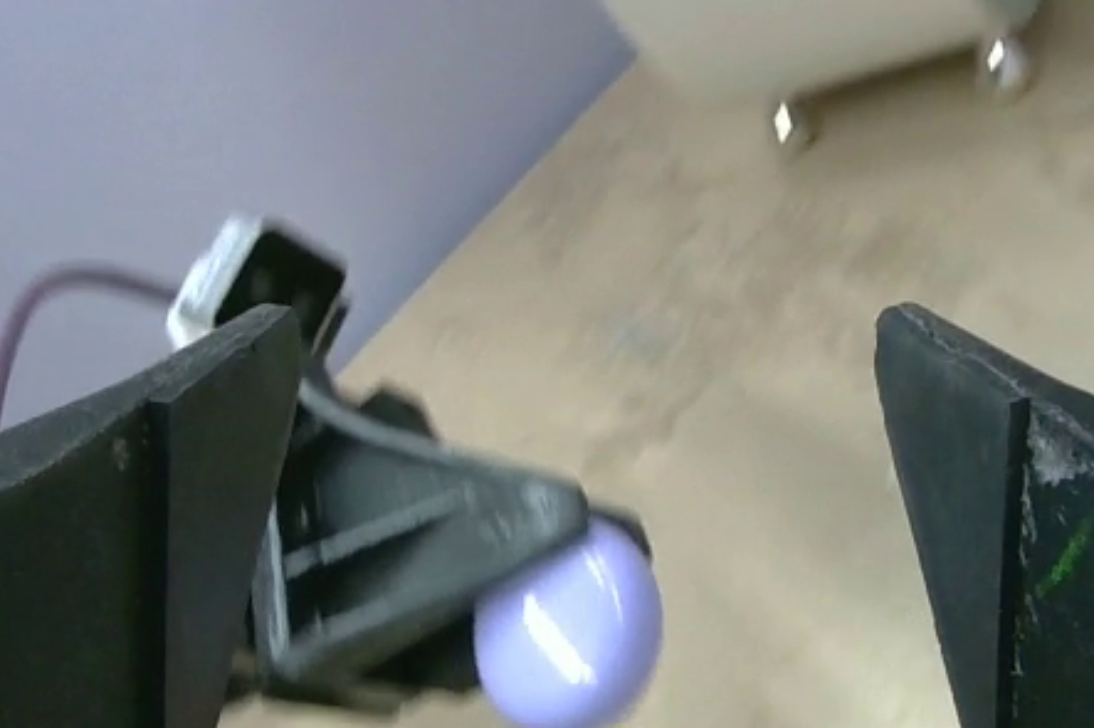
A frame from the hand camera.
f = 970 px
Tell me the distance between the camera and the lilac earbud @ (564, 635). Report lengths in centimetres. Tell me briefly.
I'd estimate 21.5 cm.

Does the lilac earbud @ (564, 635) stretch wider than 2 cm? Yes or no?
Yes

